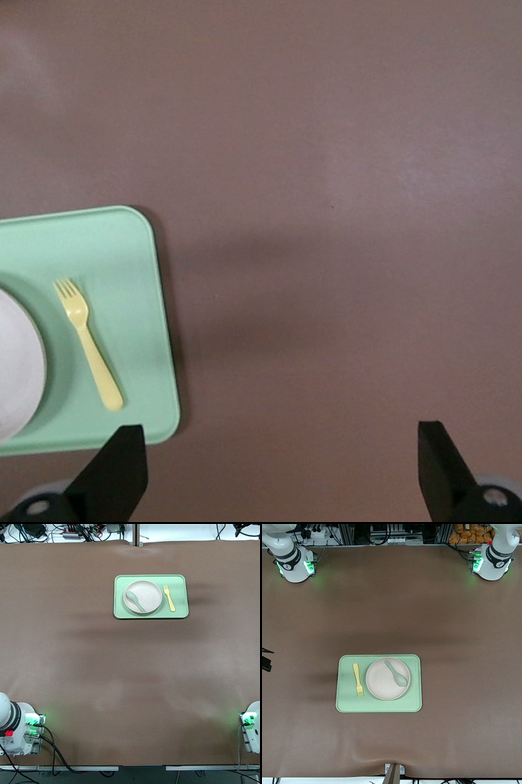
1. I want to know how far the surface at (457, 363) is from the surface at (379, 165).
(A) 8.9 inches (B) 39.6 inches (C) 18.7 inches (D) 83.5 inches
A
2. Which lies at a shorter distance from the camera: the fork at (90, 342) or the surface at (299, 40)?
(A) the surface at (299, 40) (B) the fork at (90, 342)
A
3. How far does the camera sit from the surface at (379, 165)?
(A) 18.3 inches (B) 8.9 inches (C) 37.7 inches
A
